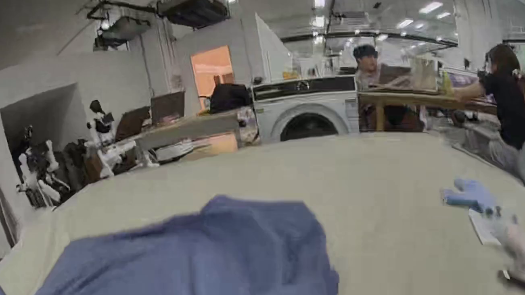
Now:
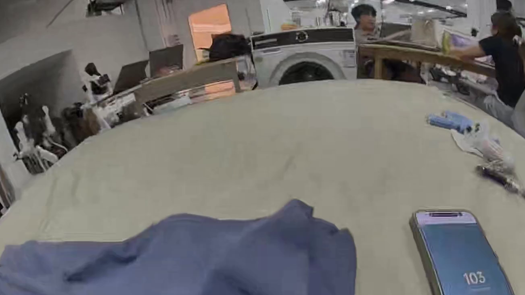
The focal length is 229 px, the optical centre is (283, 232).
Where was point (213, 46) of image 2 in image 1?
[214, 94]
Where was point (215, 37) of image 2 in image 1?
[216, 81]
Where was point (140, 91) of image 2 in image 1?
[142, 139]
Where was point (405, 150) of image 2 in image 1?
[425, 253]
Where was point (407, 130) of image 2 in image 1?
[424, 218]
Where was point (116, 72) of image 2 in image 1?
[119, 115]
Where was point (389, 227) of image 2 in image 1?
out of view
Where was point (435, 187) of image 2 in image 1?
out of view
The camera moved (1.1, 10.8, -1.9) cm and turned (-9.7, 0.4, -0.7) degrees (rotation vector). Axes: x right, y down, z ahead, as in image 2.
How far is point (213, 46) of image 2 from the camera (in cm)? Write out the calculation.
Match in image 1: (214, 94)
Lens distortion: too large to triangulate
Depth by eye ≈ 100.5 cm
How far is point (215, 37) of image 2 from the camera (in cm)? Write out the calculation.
Match in image 1: (216, 81)
Lens distortion: too large to triangulate
Depth by eye ≈ 98.8 cm
